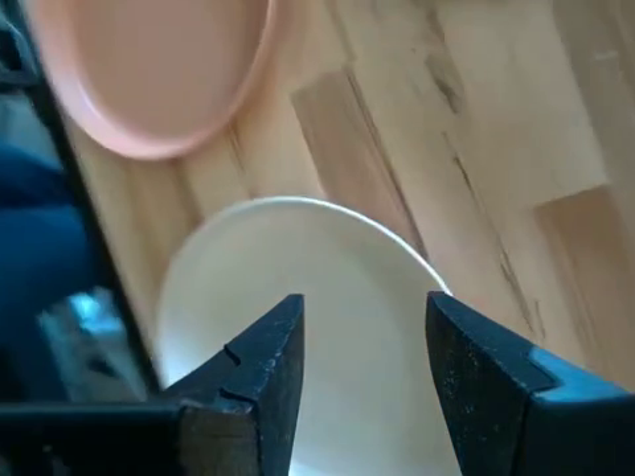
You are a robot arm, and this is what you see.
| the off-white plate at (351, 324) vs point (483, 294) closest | point (483, 294) |
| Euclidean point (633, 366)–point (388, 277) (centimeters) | 12 |
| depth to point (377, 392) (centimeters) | 25 |
